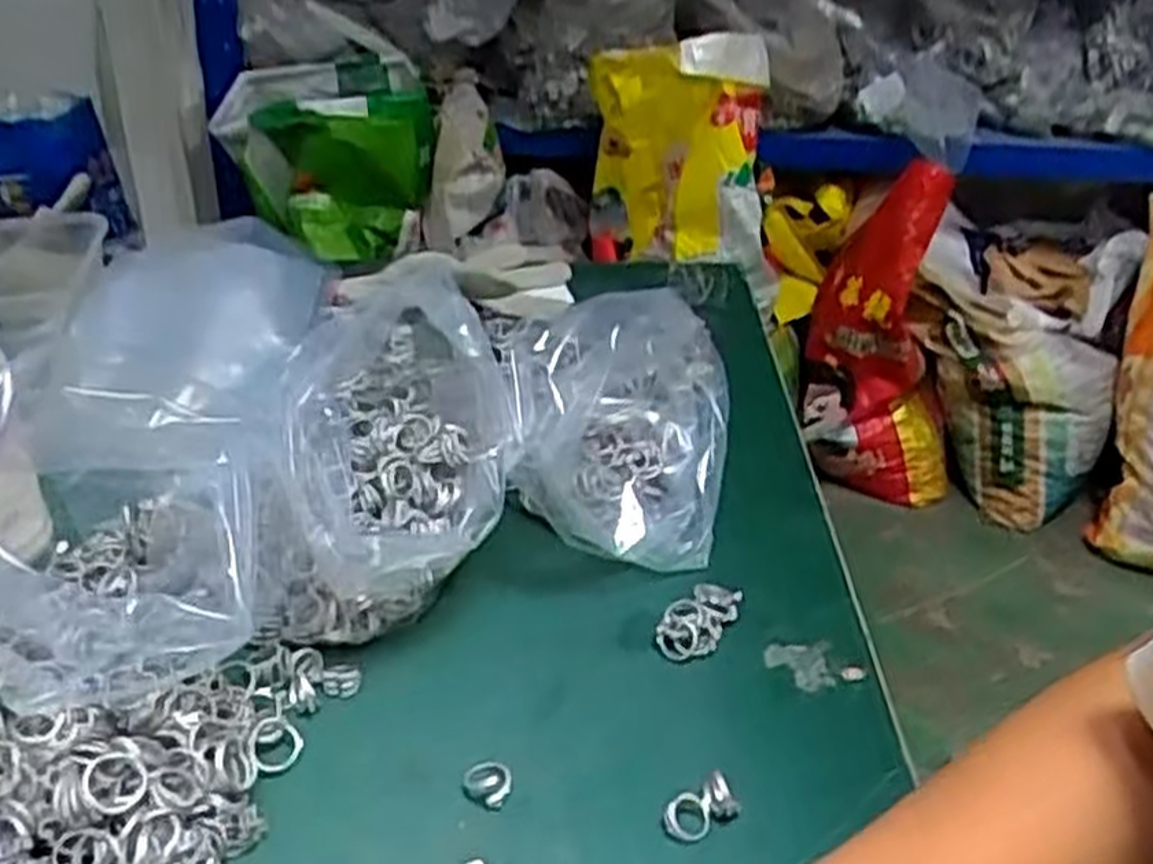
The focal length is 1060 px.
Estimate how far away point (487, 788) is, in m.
0.44
